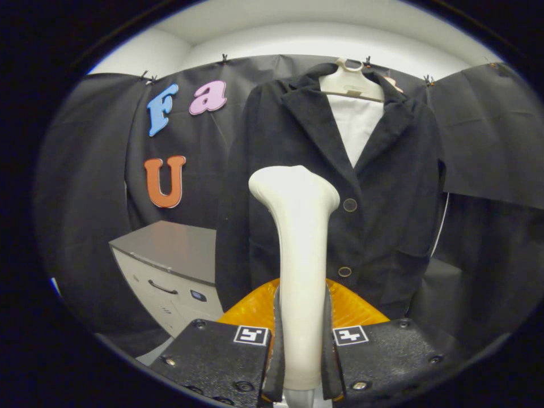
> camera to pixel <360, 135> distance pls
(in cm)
25.5 centimeters.
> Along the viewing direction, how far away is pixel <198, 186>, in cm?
79.3 centimeters.
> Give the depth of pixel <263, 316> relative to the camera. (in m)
0.082 meters.
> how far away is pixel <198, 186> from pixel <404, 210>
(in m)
0.792 meters.
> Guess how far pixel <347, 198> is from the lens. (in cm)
25.4 centimeters.
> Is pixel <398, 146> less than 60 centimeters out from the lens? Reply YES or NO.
YES.
